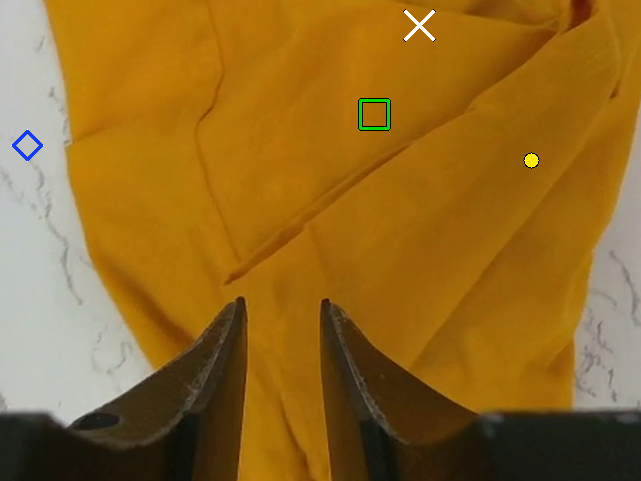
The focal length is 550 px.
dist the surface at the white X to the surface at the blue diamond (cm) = 18
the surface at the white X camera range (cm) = 20
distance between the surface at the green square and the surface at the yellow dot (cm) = 6
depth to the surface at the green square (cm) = 20
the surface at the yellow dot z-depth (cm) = 18
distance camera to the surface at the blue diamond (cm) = 24
